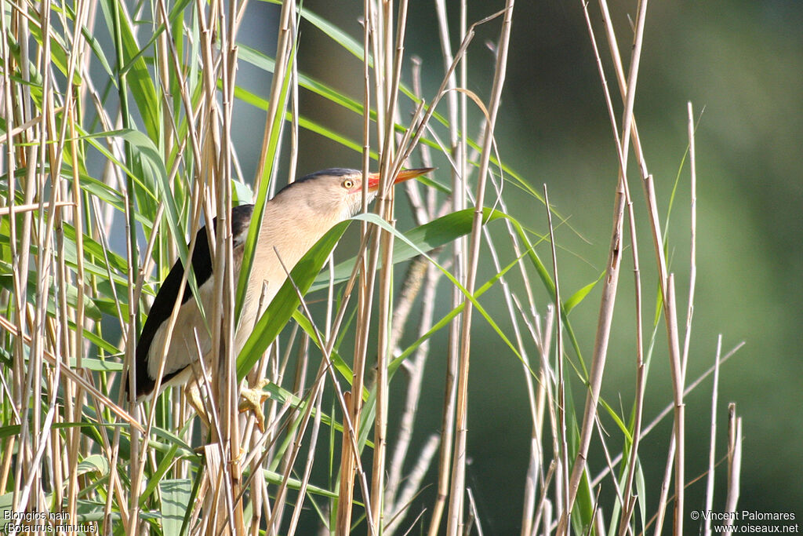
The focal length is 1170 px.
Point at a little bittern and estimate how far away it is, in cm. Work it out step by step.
Location: (266, 274)
Edge pixels: (133, 390), (430, 168)
Size in the image = √((430 − 133)² + (390 − 168)²) = 371 px
Real size ≈ 27.0 cm
Distance = focal length × real size ÷ size in the image = 1170 × 27.0 ÷ 371 = 85.1 cm
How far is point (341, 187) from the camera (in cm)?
90.3
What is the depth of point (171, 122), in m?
0.730
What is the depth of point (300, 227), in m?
0.882
